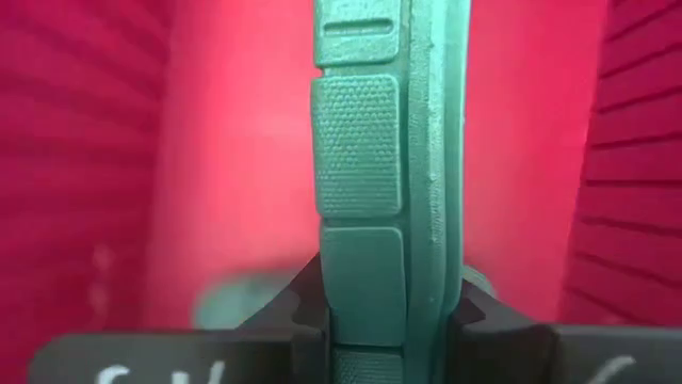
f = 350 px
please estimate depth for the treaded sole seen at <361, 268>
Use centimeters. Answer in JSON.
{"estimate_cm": 6.9}
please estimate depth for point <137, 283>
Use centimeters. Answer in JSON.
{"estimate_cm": 31.8}
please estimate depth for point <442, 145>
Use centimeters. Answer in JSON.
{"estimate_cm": 6.4}
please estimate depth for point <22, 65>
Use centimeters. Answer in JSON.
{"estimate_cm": 18.2}
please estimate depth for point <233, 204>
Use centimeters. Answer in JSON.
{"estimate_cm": 32.0}
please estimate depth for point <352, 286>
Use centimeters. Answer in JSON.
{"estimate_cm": 7.0}
